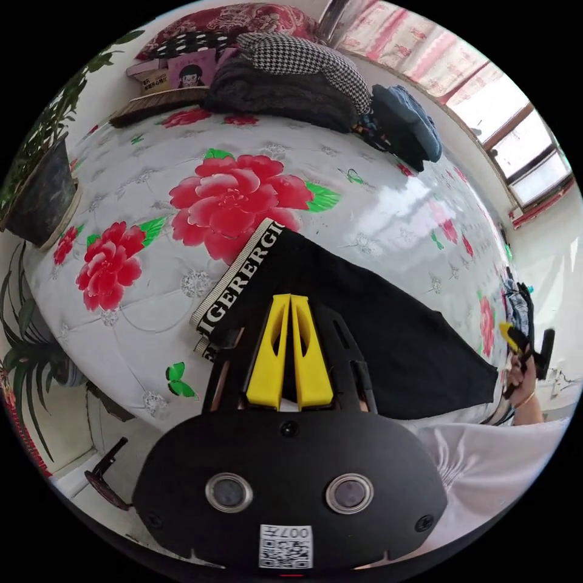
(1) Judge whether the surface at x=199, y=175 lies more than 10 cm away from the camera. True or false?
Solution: true
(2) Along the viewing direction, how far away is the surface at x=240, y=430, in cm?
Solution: 4.5 cm
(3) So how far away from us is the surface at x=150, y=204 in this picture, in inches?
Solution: 7.6 in
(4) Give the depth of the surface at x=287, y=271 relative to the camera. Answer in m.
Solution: 0.193 m
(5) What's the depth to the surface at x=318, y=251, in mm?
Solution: 208 mm
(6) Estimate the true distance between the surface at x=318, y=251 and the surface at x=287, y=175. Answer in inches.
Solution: 6.8 in
